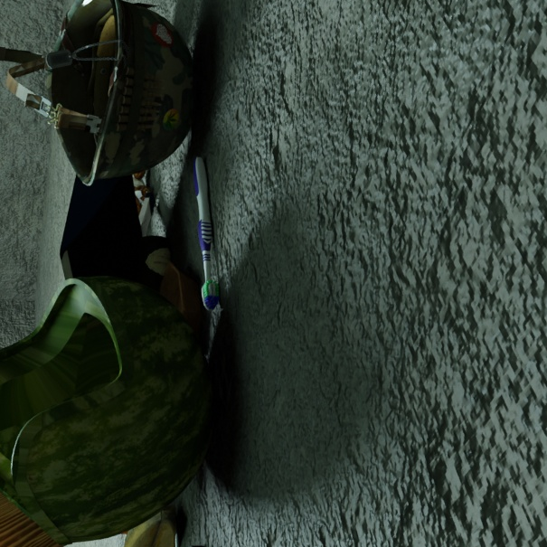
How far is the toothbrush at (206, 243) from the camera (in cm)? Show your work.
Edge pixels: (199, 157), (212, 310)
Actual size across the line of sight ≈ 16.3 cm
Size in pixels = √((212 − 199)² + (310 − 157)²) = 154 px
Focal length ≈ 830 px
Depth = focal length × actual size / size in pixels = 830 × 16.3 / 154 = 87.9 cm
